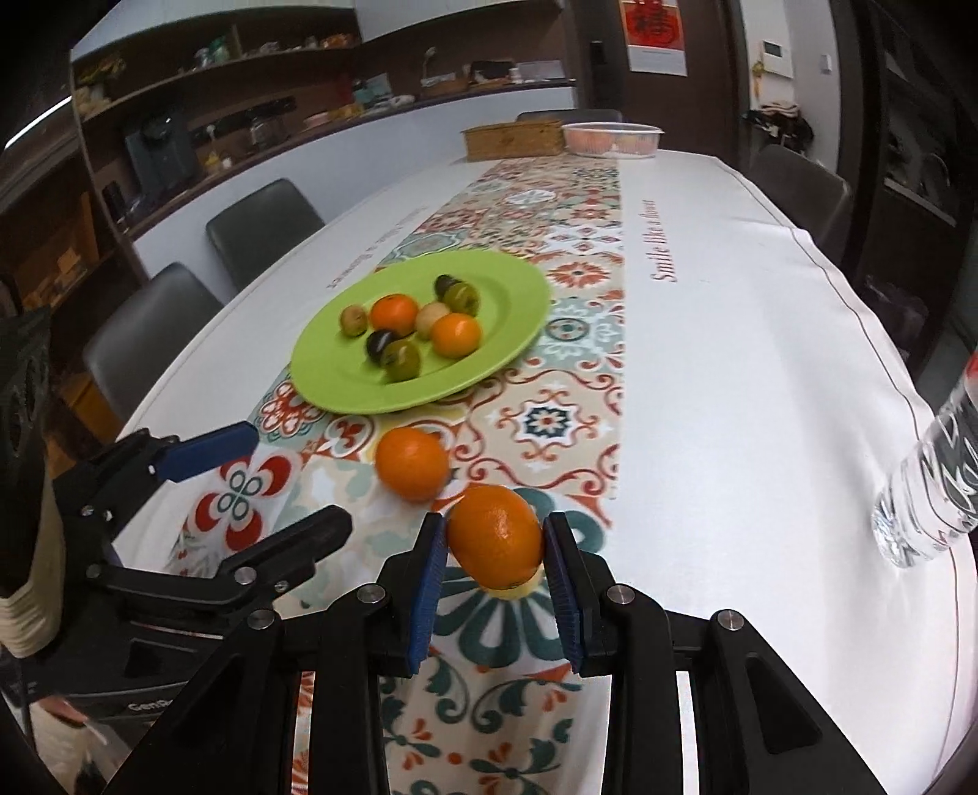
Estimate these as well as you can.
depth reading for the loose orange: 0.18 m
the green plate depth from viewpoint: 0.26 m
required jaw opening for the loose orange: 0.04 m
